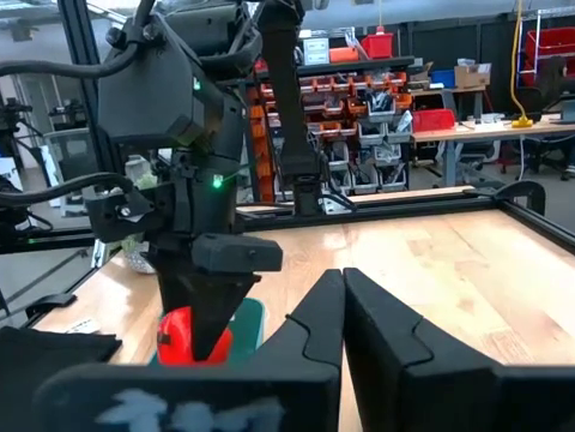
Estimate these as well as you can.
<question>Which is closer to where the photo was taken from, the surface at x=174, y=65 or the surface at x=44, y=93? Return JSON.</question>
<answer>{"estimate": "surface at x=174, y=65"}</answer>
<question>Need depth of the surface at x=55, y=156 from the camera. I need it in metres. Return JSON.</question>
<answer>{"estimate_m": 3.32}</answer>
<question>Tell me how far into the scene the surface at x=388, y=251 sits, measured from the camera. I need it in metres. Return JSON.</question>
<answer>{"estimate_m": 0.59}</answer>
<question>What depth does the camera see the surface at x=568, y=246 at, in metres? Return JSON.</question>
<answer>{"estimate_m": 0.52}</answer>
<question>Is the surface at x=70, y=161 further back in the scene than the surface at x=453, y=141? Return JSON.</question>
<answer>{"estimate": true}</answer>
